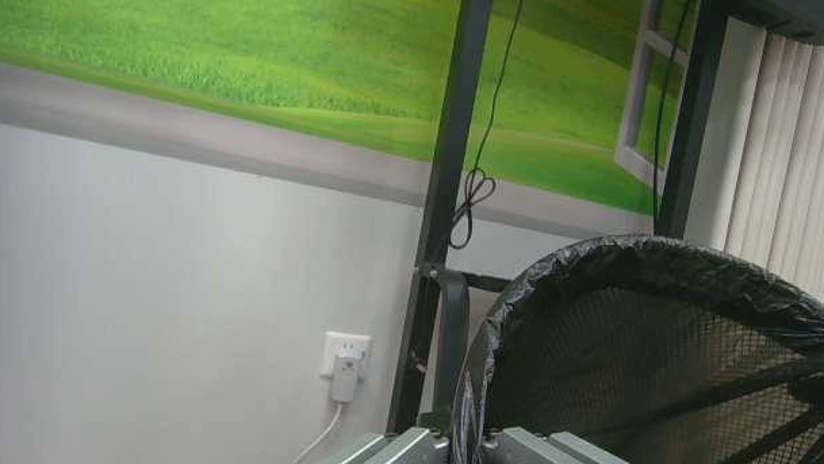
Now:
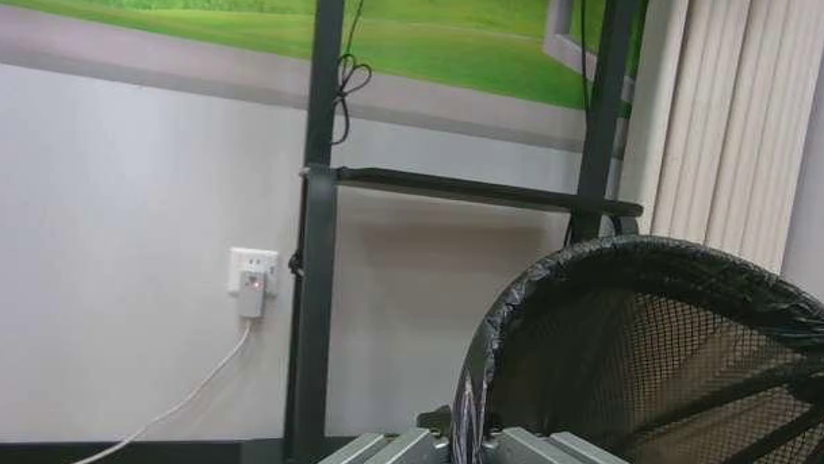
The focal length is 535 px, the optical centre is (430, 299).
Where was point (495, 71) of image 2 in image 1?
[574, 177]
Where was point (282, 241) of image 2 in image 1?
[375, 327]
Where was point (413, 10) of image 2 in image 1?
[508, 120]
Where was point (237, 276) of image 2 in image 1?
[331, 360]
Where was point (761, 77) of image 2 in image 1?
[801, 199]
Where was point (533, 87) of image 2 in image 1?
[604, 192]
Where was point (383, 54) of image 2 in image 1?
[480, 158]
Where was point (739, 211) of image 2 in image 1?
hidden
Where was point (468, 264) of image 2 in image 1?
hidden
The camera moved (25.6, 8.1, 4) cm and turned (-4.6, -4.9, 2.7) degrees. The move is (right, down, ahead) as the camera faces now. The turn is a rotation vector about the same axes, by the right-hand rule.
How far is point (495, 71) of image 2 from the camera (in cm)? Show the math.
In image 1: (574, 177)
Lens distortion: small
Without the rotation = (574, 177) rotated by (4.6, 4.9, -2.7) degrees = (621, 119)
Shift in x = 621 - 495 = 126 px
Pixels from centre = 621 - 430 = 191 px
Depth = (focal length * move right - pixels from centre * move ahead) / shift = (535 * 25.6 - 191 * 4) / 126 = (13696 - 764) / 126 = 12932 / 126 = 102.6 cm
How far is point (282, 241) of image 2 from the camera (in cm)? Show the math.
In image 1: (375, 327)
Lens distortion: small
Without the rotation = (375, 327) rotated by (4.6, 4.9, -2.7) degrees = (421, 285)
Shift in x = 421 - 282 = 139 px
Pixels from centre = 421 - 430 = -9 px
Depth = (focal length * move right - pixels from centre * move ahead) / shift = (535 * 25.6 - (-9) * 4) / 139 = (13696 - (-36)) / 139 = 13732 / 139 = 98.8 cm
